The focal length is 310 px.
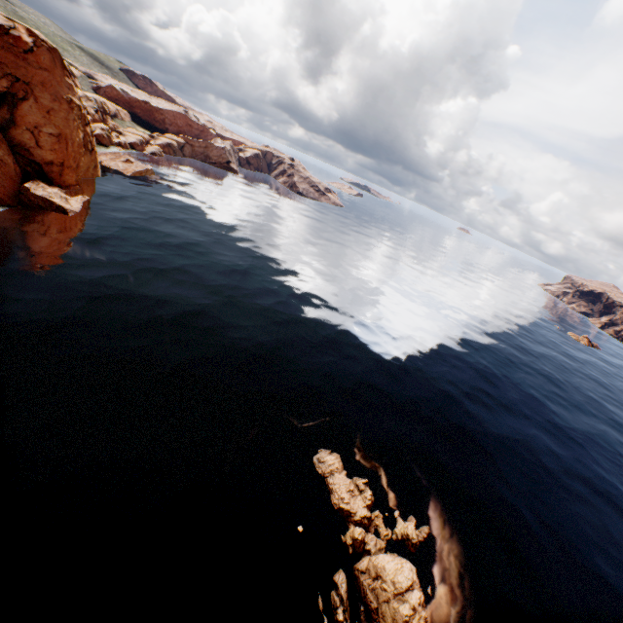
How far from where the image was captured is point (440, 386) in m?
41.6

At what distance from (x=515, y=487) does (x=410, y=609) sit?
20.8m

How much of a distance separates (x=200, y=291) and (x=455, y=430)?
3441cm

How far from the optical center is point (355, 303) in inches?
2170

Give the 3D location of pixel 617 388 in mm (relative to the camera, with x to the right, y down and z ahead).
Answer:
(68244, 17251, 69438)

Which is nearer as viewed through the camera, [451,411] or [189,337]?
[189,337]

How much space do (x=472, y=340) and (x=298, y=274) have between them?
36.5m

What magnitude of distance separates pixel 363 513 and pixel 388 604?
16.8 ft

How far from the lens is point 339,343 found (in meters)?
41.5

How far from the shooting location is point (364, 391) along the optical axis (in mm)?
34688

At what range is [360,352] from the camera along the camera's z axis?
41.4 m

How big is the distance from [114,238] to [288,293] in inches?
990

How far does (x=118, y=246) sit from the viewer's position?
41.3 metres

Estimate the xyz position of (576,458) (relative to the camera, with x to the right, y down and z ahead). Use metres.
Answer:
(33.53, 18.52, 39.38)

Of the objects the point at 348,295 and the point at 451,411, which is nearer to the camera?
the point at 451,411

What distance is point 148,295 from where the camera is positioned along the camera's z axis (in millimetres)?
34781

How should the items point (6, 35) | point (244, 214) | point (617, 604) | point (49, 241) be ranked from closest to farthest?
point (617, 604) < point (49, 241) < point (6, 35) < point (244, 214)

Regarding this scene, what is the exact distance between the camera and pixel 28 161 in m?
44.0

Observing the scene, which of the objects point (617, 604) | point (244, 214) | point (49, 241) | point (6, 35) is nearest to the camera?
point (617, 604)

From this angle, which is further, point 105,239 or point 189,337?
point 105,239

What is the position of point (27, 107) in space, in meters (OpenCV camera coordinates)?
(-39.26, -28.21, 43.09)

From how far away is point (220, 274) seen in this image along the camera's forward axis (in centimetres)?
4550

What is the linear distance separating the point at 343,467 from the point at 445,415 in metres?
17.7
